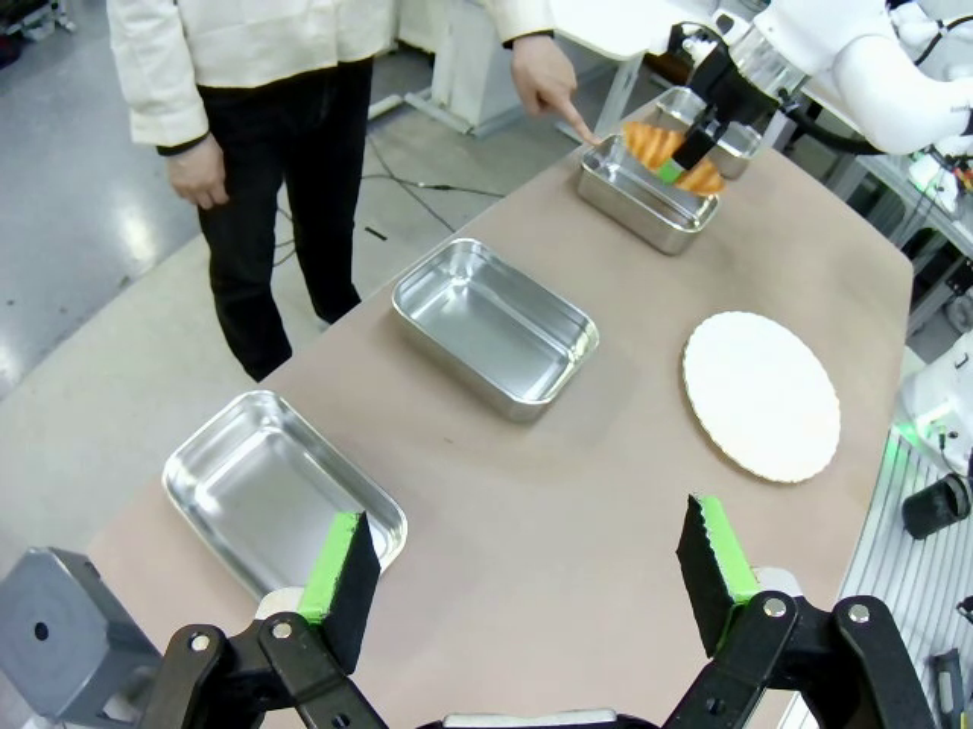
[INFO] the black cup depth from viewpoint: 0.619 m.
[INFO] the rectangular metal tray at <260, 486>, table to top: 0.047 m.
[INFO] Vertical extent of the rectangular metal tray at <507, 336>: 0.054 m.
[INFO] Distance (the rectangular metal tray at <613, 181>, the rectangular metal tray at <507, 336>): 0.332 m.
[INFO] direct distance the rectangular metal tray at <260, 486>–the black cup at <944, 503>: 0.922 m.
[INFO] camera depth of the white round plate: 0.588 m.
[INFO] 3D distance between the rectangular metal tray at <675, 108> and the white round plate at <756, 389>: 0.548 m.
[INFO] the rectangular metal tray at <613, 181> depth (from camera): 0.740 m.
